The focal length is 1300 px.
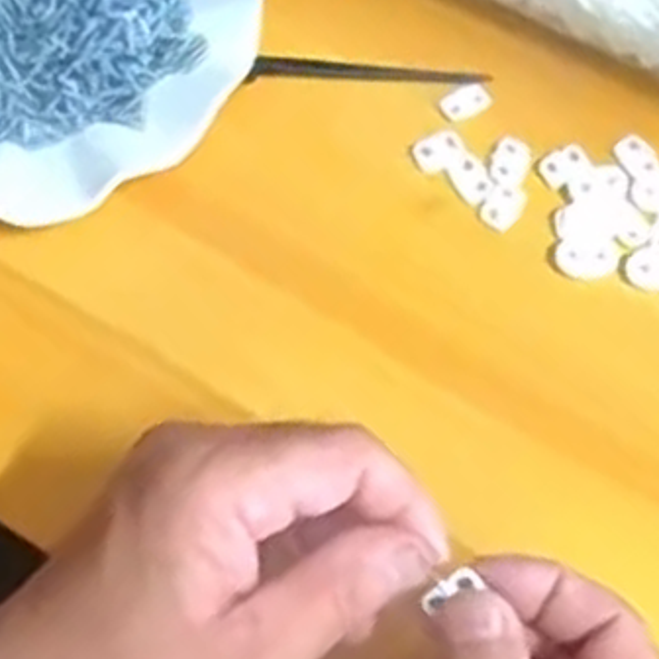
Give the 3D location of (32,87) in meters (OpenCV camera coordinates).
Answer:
(-0.111, -0.090, 0.482)

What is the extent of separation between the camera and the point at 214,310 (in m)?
0.46

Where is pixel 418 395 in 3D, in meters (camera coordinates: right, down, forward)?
(0.032, 0.023, 0.461)

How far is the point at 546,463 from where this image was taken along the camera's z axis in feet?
1.49

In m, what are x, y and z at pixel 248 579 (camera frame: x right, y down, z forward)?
(-0.021, 0.066, 0.346)

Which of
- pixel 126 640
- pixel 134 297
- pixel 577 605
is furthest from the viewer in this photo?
pixel 134 297

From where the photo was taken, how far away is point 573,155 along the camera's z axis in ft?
1.60

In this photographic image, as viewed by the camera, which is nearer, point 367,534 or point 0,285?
point 367,534

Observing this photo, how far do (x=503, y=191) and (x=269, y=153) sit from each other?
0.290 feet

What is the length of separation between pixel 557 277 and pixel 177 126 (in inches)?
5.90

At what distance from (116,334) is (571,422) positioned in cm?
16.2

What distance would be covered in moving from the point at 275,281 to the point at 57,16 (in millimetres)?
133

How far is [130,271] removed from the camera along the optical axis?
45.8cm

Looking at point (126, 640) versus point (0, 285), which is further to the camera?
point (0, 285)

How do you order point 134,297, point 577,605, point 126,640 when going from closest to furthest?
point 126,640 < point 577,605 < point 134,297

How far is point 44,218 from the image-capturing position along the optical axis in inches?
18.11

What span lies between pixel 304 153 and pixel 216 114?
3.6 centimetres

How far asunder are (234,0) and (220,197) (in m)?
0.08

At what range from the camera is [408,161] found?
48.8 cm

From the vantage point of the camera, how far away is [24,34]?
0.49 m

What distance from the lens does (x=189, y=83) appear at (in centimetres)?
48.3

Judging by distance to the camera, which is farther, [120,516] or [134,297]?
[134,297]

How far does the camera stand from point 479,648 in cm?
35.8
